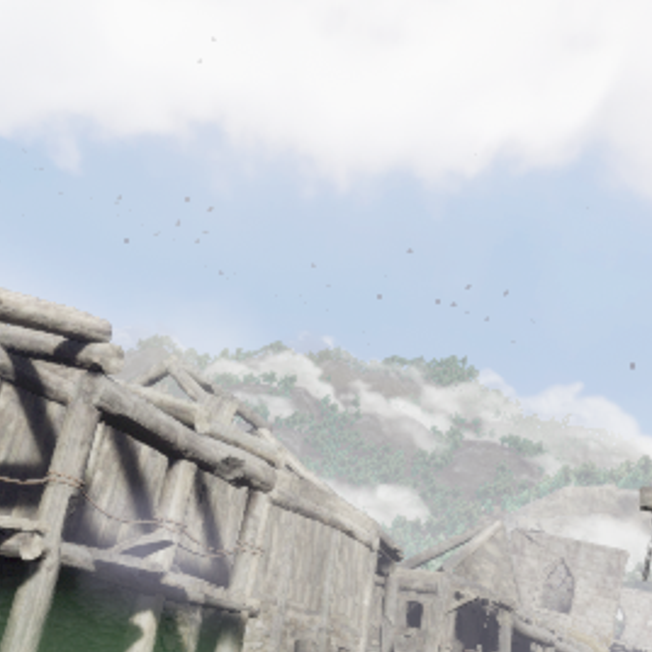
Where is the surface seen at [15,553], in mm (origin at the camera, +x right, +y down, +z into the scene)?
(-3600, 2643, 8296)

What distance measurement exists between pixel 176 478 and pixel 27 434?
2.48 meters

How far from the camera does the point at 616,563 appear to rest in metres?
45.4

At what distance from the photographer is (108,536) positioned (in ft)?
42.0

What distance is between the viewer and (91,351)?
10.1m

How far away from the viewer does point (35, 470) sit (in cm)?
1150

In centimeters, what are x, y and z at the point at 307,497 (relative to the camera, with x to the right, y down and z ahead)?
(-54, 433, 1917)

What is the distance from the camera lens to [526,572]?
4641 centimetres

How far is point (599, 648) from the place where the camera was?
43520 millimetres

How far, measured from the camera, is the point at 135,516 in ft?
44.0

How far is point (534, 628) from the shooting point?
2829 cm

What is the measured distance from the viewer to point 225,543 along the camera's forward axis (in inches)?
627

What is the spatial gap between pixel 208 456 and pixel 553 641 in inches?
893

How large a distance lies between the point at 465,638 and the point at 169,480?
21.0 m

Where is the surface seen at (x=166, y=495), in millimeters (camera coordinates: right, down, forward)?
(-2407, 2555, 11197)

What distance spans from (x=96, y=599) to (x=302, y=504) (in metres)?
7.12

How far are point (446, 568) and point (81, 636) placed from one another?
18.5 metres
